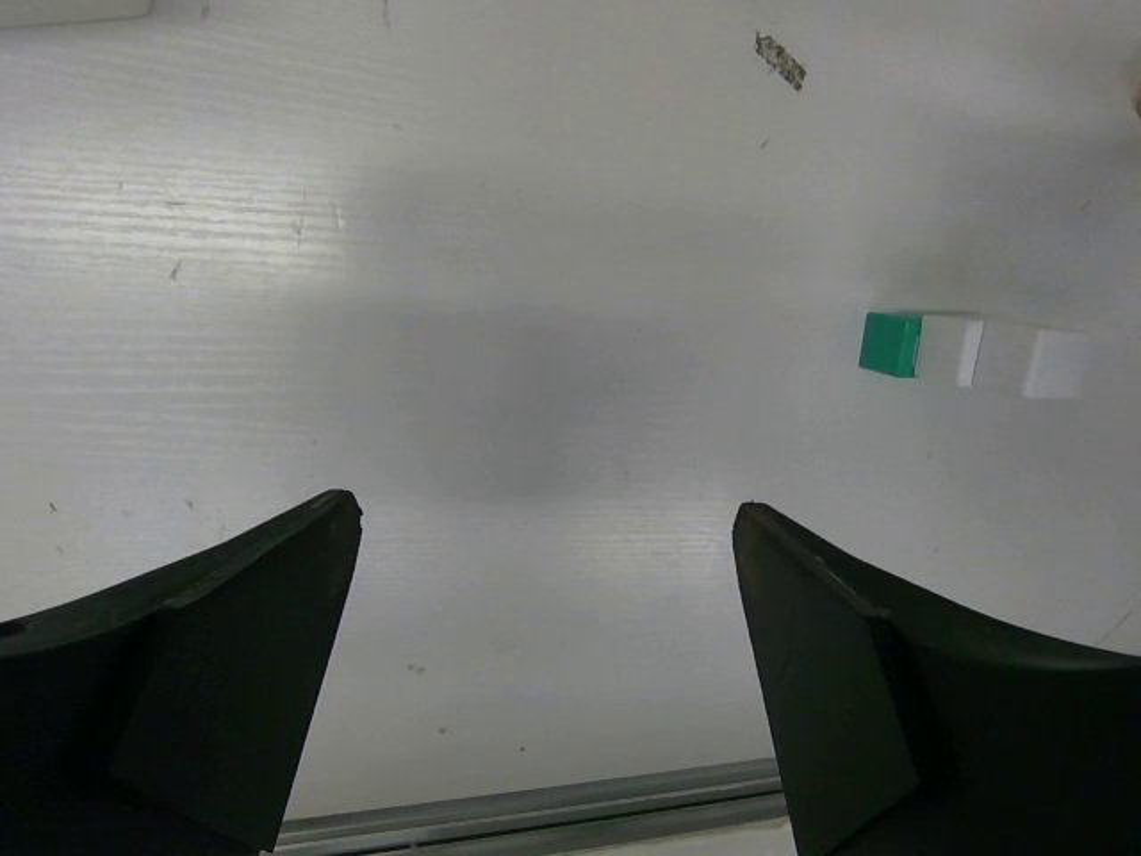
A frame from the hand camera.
Is the plain white cube at 1024,361's width under 6.8 centimeters?
yes
the teal-green cube at 888,348, width
Answer in centimeters. Tell me briefly.
About 2.8 centimeters across.
How far off is the plain white cube at 1024,361 from the teal-green cube at 888,348, in centimeters? Tell me briefly.
Estimated: 6.6 centimeters.
